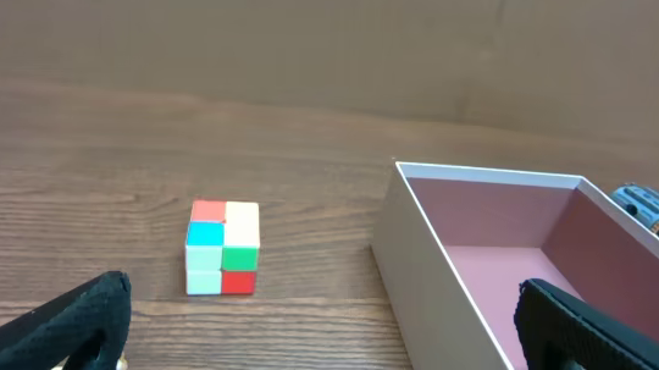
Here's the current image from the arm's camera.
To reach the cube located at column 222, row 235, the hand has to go left.
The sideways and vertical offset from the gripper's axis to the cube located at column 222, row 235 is 72 millimeters left and 102 millimeters down.
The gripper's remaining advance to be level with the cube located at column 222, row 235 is 152 millimeters.
